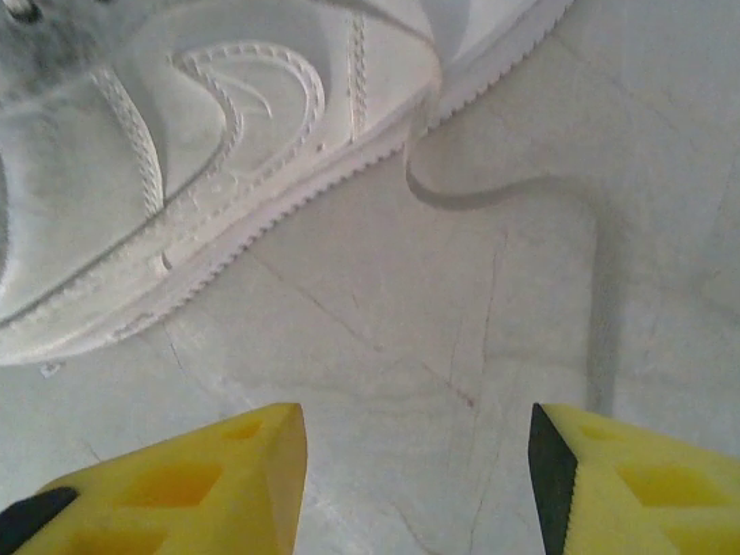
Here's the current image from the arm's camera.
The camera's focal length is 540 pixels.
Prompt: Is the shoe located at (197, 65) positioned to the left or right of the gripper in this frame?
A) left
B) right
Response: A

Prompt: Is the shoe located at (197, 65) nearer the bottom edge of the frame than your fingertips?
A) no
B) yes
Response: A

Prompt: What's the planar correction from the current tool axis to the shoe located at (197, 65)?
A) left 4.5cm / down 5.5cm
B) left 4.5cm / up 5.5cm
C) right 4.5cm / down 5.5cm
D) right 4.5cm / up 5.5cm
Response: B

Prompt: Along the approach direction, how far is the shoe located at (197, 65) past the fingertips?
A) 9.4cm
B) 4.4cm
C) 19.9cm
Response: B

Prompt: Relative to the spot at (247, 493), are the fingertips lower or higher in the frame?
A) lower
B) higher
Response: B

